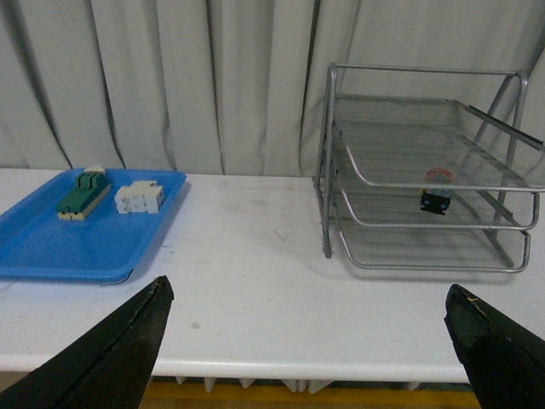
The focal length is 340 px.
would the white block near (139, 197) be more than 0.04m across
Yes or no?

Yes

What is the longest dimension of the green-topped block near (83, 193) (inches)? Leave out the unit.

4.8

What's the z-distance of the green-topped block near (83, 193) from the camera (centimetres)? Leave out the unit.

62.1

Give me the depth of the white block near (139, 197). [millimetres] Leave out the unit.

610

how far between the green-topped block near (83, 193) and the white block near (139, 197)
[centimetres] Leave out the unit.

10.8

